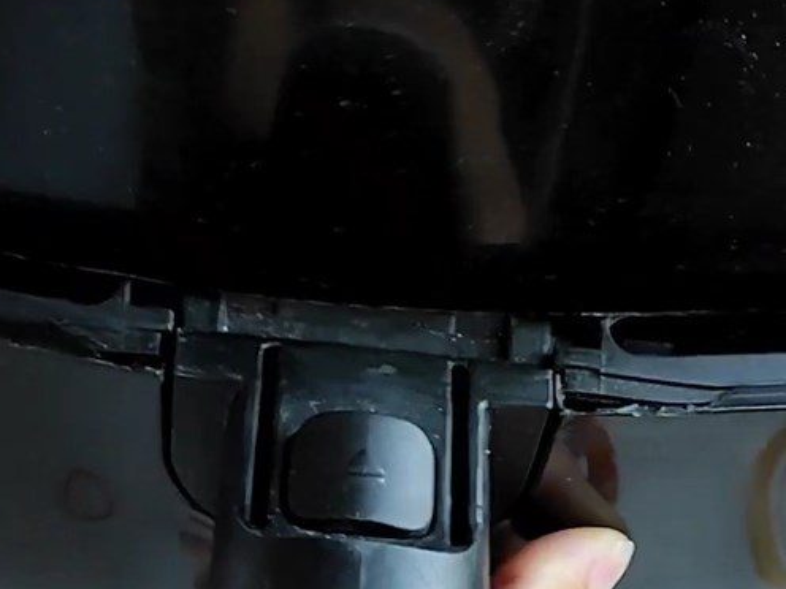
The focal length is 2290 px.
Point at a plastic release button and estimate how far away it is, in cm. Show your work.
Position in the image: (362, 474)
Endpoints: (287, 461), (434, 486)
Size in pixels = √((434 - 287)² + (486 - 461)²) = 149 px
True size ≈ 2.2 cm
Distance = focal length × true size / size in pixels = 2290 × 2.2 / 149 = 33.8 cm
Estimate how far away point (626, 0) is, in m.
0.309
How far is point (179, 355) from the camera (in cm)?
35.1
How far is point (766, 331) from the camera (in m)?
0.354
